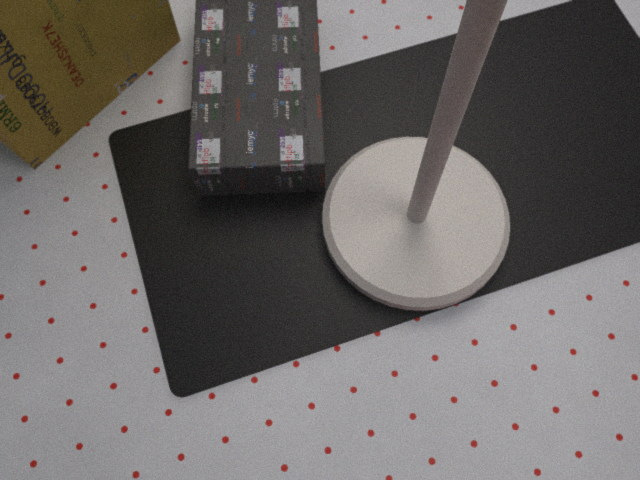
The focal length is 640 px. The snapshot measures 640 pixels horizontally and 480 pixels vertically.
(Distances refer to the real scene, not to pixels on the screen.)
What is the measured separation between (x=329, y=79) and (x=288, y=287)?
0.178 m

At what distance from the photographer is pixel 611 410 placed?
41.2 cm

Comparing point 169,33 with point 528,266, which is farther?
point 169,33

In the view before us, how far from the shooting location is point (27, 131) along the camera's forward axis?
0.451m

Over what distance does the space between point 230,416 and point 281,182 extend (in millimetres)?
164

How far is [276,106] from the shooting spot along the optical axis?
45.2 centimetres

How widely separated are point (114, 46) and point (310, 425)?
0.306 metres

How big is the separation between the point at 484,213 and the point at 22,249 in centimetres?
33.0

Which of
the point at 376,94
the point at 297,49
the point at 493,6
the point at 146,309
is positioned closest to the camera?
the point at 493,6

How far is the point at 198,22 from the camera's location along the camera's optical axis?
0.481 m

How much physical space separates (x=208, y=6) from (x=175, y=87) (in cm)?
6.8

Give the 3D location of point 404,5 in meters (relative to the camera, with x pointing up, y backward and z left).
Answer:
(0.200, -0.542, -0.072)

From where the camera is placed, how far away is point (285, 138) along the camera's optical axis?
44.1cm

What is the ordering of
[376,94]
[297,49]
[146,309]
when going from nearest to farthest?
1. [146,309]
2. [297,49]
3. [376,94]

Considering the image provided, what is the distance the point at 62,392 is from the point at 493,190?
324 mm

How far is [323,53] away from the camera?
0.523 metres

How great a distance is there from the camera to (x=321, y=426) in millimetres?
409

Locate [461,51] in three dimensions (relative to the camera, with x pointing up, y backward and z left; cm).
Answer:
(7.7, -25.9, -5.8)

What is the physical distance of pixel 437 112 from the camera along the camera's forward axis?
0.315 metres

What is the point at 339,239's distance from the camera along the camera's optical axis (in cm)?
43.7

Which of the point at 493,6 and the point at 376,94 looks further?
the point at 376,94

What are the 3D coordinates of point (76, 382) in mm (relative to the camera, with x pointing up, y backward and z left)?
(-94, -421, 161)

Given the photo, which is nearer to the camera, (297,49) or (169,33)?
(297,49)
